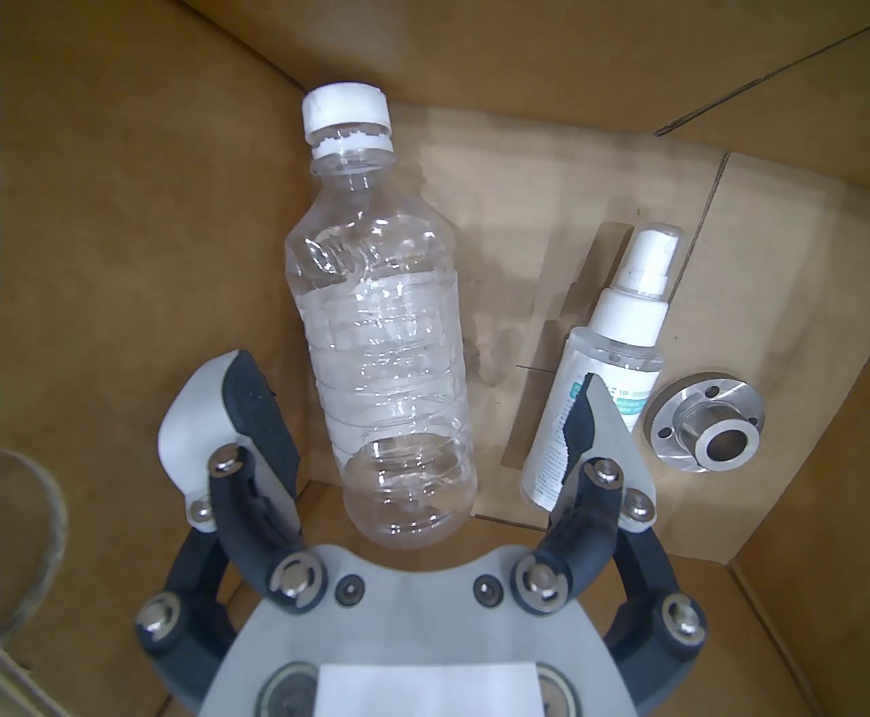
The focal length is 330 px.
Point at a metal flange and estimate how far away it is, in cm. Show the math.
Location: (705, 421)
Edge pixels: (644, 422), (763, 422)
Apparent size = 763 − 644 = 119 px
Real size ≈ 5.9 cm
Depth = focal length × real size ÷ apparent size = 330 × 5.9 ÷ 119 = 16.4 cm
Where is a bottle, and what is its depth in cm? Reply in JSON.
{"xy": [617, 342], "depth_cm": 13.7}
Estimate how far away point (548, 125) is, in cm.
13.0
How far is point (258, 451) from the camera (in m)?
0.086
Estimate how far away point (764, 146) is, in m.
0.108
